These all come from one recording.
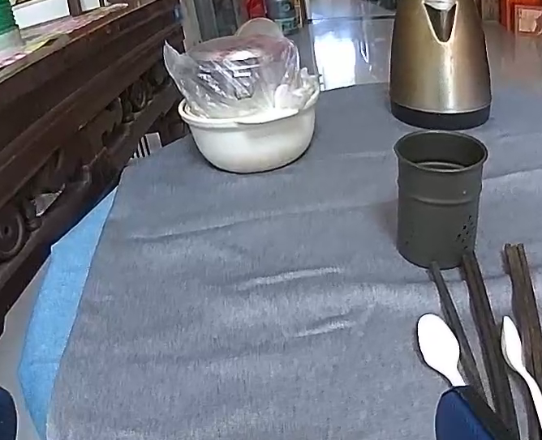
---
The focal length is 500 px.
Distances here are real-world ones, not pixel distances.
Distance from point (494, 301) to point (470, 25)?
Straight line: 16.4 inches.
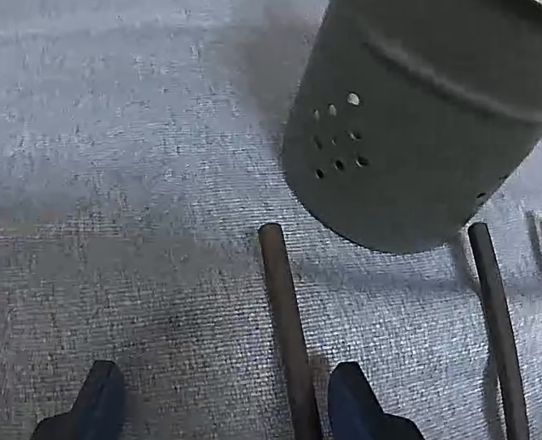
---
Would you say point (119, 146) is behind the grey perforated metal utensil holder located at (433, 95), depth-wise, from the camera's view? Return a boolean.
True
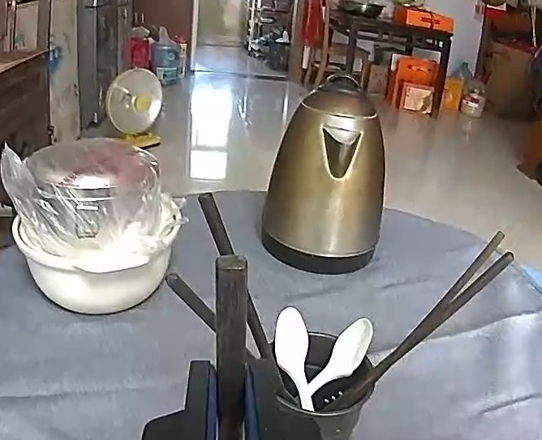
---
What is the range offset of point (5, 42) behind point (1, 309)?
That's about 34.0 inches.
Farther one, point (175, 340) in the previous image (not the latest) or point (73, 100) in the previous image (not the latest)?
Point (73, 100) in the previous image (not the latest) is farther.
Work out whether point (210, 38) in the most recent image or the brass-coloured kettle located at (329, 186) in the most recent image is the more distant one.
Point (210, 38) in the most recent image, I'd say.
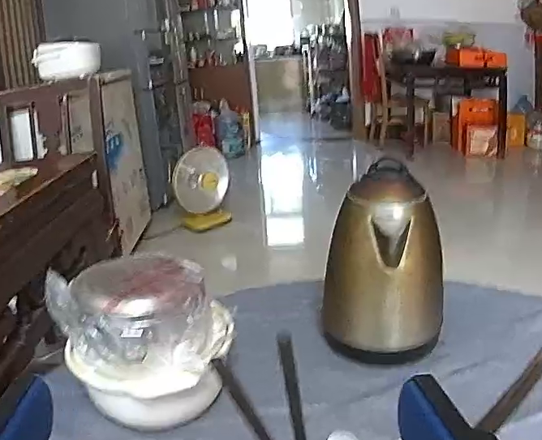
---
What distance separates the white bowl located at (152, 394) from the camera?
It's 17.0 inches away.
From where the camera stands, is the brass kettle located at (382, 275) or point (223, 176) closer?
It's the brass kettle located at (382, 275).
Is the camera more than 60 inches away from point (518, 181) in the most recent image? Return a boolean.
True
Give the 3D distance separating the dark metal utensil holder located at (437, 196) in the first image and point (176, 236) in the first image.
~10.6 inches
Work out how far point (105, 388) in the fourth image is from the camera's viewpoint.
Roughly 17.3 inches.
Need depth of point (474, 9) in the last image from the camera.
Close to 166.4 inches.
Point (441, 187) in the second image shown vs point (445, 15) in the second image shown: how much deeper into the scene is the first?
Close to 1.6 inches.
